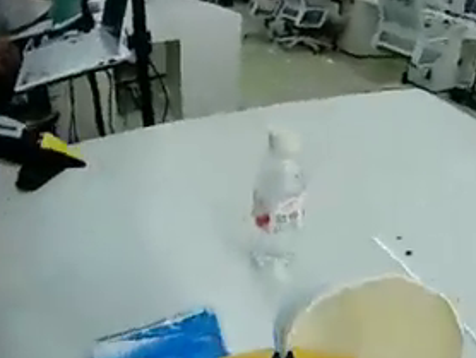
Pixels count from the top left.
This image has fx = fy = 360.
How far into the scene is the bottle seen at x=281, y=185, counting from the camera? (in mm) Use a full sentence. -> The bottle seen at x=281, y=185 is at a depth of 382 millimeters.
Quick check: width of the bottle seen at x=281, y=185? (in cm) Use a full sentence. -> The real width of the bottle seen at x=281, y=185 is roughly 5.4 centimeters.
